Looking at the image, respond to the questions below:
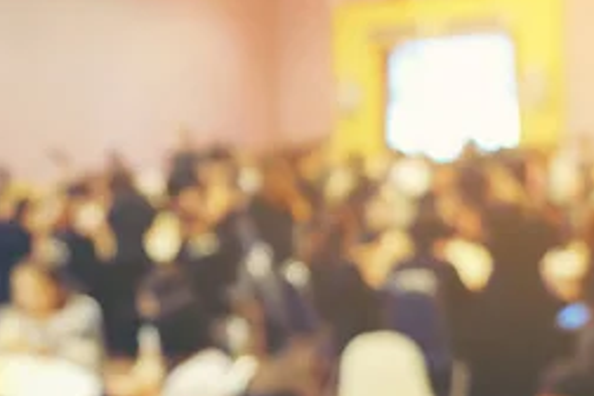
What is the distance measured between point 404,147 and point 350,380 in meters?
10.6

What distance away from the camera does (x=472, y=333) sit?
5.63m

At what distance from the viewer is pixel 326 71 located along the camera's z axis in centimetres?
1514

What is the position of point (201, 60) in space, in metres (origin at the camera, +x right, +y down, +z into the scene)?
(-1.20, -1.73, 14.43)

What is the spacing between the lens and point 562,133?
1310 cm

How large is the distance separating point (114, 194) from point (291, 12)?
8.60m

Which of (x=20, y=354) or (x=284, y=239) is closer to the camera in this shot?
(x=20, y=354)

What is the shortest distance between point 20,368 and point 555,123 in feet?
32.8

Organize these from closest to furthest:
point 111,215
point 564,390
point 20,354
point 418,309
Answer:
point 564,390 → point 20,354 → point 418,309 → point 111,215

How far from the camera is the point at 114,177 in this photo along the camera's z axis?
8181mm

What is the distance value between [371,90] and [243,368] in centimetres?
1104

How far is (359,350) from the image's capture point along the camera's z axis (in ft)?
12.8

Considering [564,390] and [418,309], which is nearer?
[564,390]

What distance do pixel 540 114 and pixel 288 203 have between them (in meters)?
6.15

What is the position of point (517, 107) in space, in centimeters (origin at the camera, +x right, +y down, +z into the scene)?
(246, -102, 1340)

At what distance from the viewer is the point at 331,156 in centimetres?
1482

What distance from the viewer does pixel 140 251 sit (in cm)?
635

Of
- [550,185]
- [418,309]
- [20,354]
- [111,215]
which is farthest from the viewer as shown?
[550,185]

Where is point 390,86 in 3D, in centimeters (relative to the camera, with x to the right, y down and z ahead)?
(113, -138, 1450)

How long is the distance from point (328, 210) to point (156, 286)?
2.75 metres

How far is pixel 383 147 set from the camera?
1448 cm

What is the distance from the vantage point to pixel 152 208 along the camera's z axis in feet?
22.6

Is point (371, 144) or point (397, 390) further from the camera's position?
point (371, 144)
